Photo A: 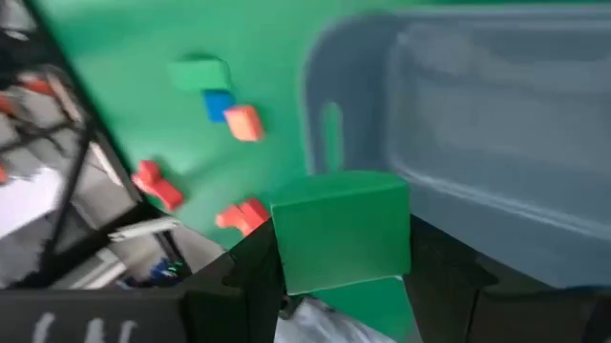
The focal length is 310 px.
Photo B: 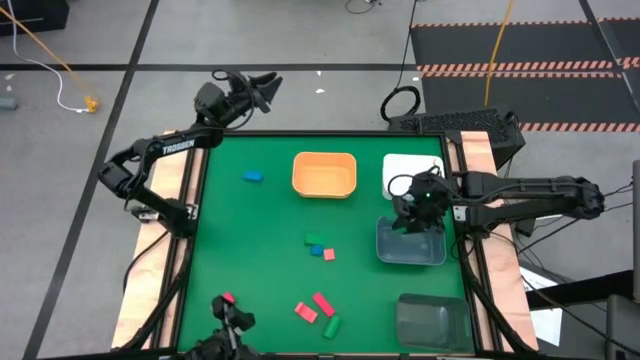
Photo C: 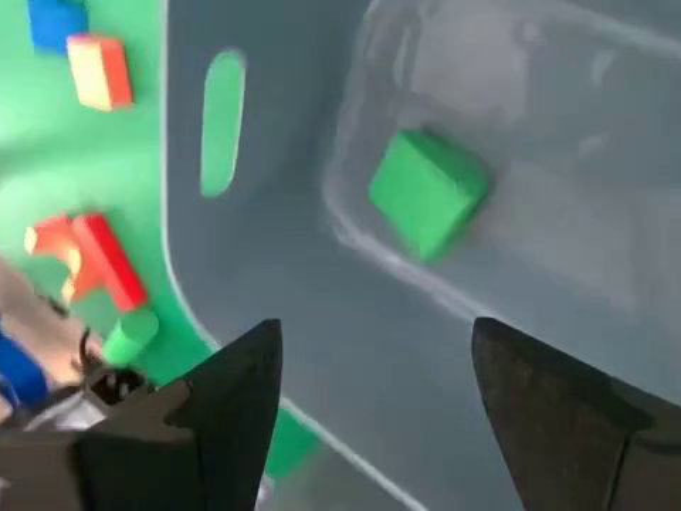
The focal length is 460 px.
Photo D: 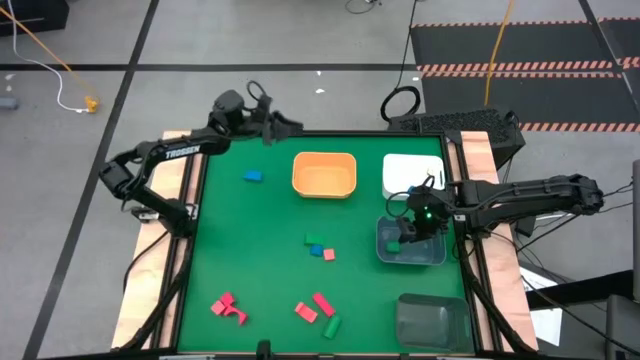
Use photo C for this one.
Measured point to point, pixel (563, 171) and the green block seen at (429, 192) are four centimetres apart.
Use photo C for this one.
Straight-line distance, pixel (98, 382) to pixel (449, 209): thirty-eight centimetres.
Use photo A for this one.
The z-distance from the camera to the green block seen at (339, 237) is eight centimetres.
